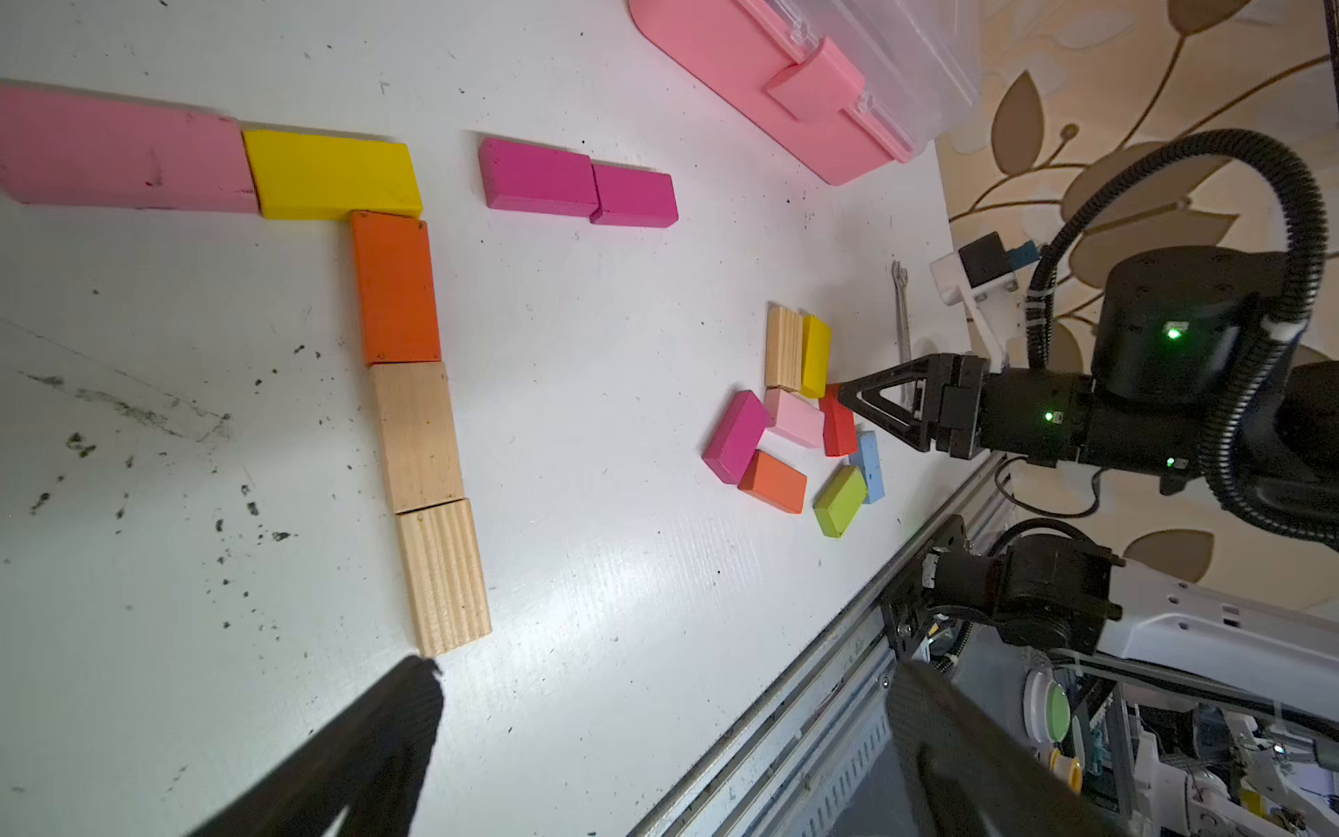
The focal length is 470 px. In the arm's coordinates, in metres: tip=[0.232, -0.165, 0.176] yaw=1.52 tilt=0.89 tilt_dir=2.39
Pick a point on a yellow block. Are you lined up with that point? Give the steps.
Yellow block: at (335, 174)
Going straight down, the gripper lands at: (461, 584)
Offset right in the image: about -0.062 m
Offset up in the image: about 0.158 m
Image right, in the arm's axes = (cos(yaw), sin(yaw)) = (cos(1.52), sin(1.52)) = (0.051, 0.999)
Image up, in the arm's axes = (-sin(yaw), cos(yaw)) = (-0.999, 0.051)
Move = offset right * image right + offset up * image up = -0.062 * (0.051, 0.999) + 0.158 * (-0.999, 0.051) = (-0.161, -0.054) m
New position = tip + move = (0.232, -0.165) + (-0.161, -0.054) = (0.071, -0.219) m
Length of the move = sqrt((-0.161)^2 + (-0.054)^2) = 0.170 m
Lined up (within 0.02 m)? 0.170 >= 0.02, so no
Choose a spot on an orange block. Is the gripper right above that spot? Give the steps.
Orange block: at (396, 285)
Going straight down, the gripper lands at: (461, 584)
Offset right in the image: about -0.036 m
Offset up in the image: about 0.120 m
Image right, in the arm's axes = (cos(yaw), sin(yaw)) = (cos(1.52), sin(1.52)) = (0.051, 0.999)
Image up, in the arm's axes = (-sin(yaw), cos(yaw)) = (-0.999, 0.051)
Move = offset right * image right + offset up * image up = -0.036 * (0.051, 0.999) + 0.120 * (-0.999, 0.051) = (-0.122, -0.030) m
New position = tip + move = (0.232, -0.165) + (-0.122, -0.030) = (0.110, -0.195) m
Length of the move = sqrt((-0.122)^2 + (-0.030)^2) = 0.126 m
Lined up (within 0.02 m)? 0.126 >= 0.02, so no
